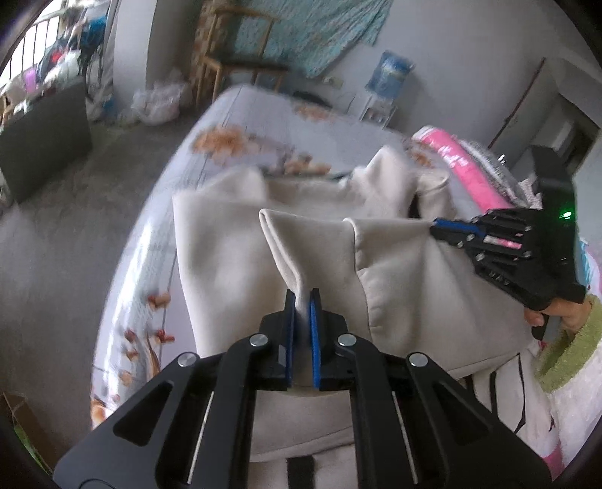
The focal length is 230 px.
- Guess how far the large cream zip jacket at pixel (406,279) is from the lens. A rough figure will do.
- 7 in
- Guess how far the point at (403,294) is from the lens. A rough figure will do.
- 6 in
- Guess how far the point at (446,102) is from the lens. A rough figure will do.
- 65 in
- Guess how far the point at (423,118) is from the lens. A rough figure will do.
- 71 in
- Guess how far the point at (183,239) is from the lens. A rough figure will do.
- 6 in
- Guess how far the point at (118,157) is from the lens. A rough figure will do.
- 32 in
